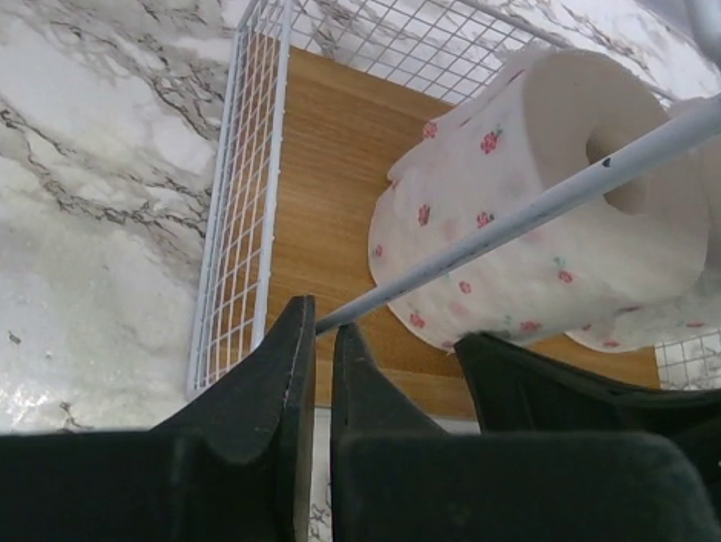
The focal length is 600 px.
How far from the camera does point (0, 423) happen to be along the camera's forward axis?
223mm

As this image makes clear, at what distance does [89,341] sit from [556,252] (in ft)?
0.616

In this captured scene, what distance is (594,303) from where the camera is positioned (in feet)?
0.756

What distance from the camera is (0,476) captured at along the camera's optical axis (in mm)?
33

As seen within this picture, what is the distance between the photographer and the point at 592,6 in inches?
20.36

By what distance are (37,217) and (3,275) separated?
2.8 cm

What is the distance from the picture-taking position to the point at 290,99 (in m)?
0.315

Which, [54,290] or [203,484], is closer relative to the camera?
[203,484]

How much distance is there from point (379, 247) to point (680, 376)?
261mm

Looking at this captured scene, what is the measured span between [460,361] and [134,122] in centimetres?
19.1

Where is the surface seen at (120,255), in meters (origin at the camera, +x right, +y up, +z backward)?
(-0.105, 0.007, -0.262)

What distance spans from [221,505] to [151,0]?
1.056ft

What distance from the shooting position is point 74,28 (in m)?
0.282

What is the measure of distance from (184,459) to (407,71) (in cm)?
36.9

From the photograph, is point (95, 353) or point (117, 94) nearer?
point (95, 353)

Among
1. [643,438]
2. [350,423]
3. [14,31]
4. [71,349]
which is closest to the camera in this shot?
[643,438]

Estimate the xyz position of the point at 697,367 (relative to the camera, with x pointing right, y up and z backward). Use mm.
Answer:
(243, -70, -433)

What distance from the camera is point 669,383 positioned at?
1.355ft

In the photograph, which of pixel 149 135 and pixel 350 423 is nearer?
pixel 350 423

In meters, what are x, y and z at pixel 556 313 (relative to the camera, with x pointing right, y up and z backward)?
(0.079, -0.017, -0.245)

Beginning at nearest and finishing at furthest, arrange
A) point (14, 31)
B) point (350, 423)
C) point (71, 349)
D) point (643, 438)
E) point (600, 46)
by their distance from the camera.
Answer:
point (643, 438) → point (350, 423) → point (71, 349) → point (14, 31) → point (600, 46)

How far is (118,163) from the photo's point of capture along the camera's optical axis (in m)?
0.274

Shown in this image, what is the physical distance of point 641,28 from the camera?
21.58 inches
